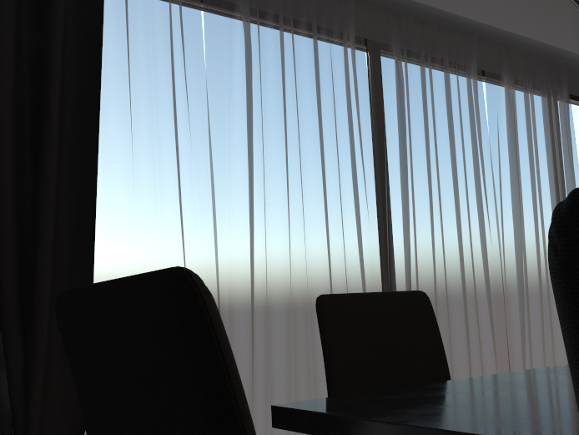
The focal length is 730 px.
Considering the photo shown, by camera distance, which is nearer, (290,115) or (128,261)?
(128,261)

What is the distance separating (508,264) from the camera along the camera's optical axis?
16.0 feet

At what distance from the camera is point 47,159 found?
9.21 feet

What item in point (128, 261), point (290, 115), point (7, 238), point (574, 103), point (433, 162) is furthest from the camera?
point (574, 103)

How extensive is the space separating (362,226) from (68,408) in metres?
1.89

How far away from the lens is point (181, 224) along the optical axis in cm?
330

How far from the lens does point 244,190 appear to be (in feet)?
11.7

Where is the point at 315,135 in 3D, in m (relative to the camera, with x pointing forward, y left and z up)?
(3.89, -0.14, 0.43)

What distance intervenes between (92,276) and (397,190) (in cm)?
199

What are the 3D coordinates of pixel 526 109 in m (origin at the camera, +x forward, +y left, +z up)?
(5.14, -1.67, 0.76)

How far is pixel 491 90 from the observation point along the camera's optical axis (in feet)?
16.3

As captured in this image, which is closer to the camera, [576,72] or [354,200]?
[354,200]

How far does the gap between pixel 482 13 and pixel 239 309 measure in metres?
2.11

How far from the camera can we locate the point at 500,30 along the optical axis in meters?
4.81

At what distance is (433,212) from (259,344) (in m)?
1.52

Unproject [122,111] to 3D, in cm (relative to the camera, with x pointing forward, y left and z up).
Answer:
(322, 72, 45)

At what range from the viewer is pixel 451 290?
4.48 meters

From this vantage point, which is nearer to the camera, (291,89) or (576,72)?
(291,89)

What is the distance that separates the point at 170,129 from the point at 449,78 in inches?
81.3

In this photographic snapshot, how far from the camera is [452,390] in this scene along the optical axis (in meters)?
1.36

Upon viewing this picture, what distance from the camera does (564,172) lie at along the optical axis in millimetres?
5382

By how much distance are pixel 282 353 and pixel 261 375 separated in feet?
0.51

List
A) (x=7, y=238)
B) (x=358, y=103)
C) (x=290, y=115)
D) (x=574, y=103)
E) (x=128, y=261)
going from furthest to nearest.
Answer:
(x=574, y=103) > (x=358, y=103) > (x=290, y=115) > (x=128, y=261) > (x=7, y=238)
